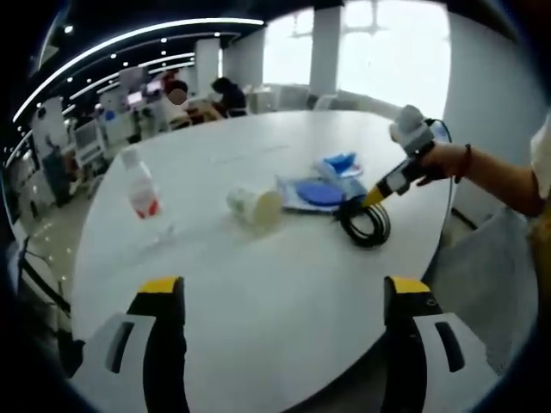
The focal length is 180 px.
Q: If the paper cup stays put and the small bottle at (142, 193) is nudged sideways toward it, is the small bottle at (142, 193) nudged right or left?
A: right
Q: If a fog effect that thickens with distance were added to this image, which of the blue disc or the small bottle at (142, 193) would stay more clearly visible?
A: the small bottle
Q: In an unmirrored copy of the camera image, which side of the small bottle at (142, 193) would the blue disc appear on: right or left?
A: right
